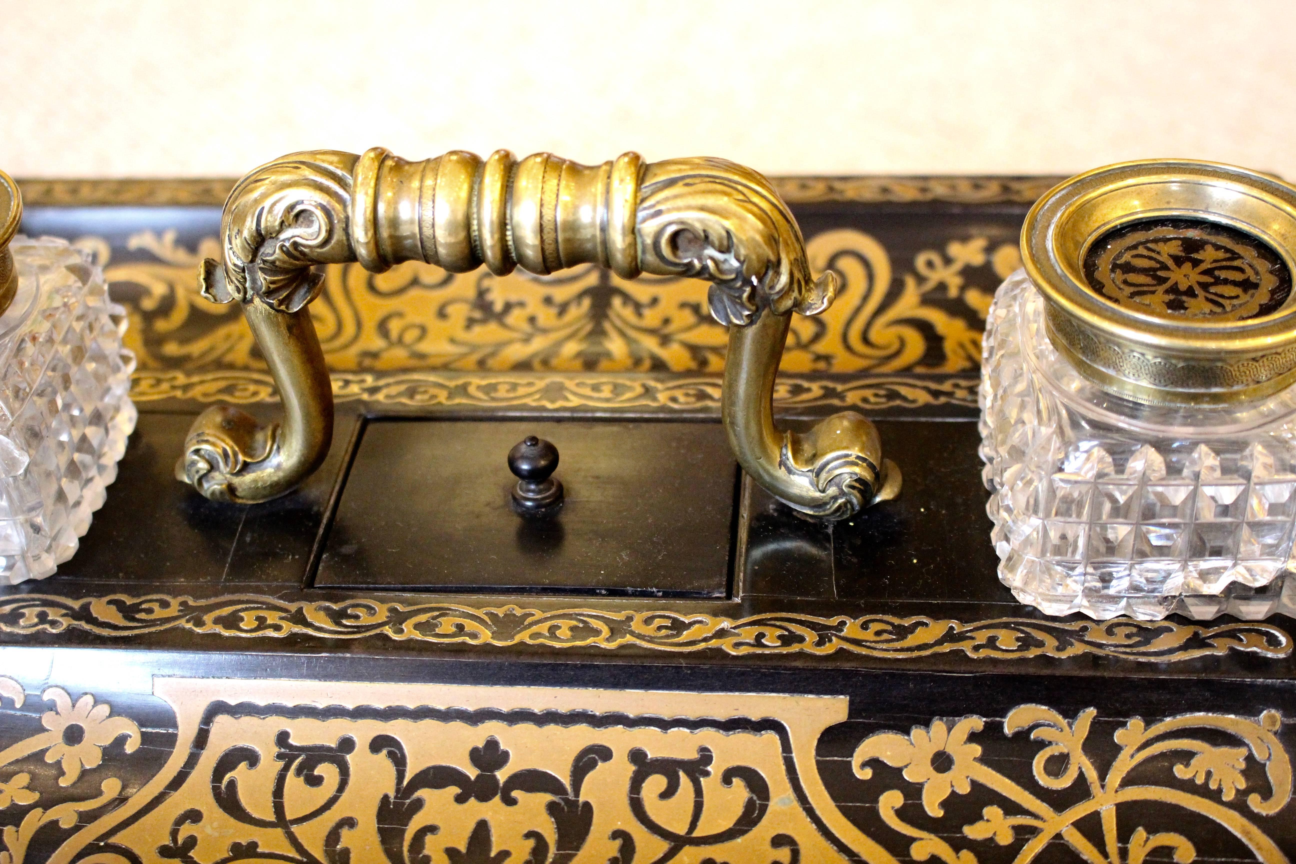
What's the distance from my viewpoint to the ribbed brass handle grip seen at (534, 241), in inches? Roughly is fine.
About 14 inches.
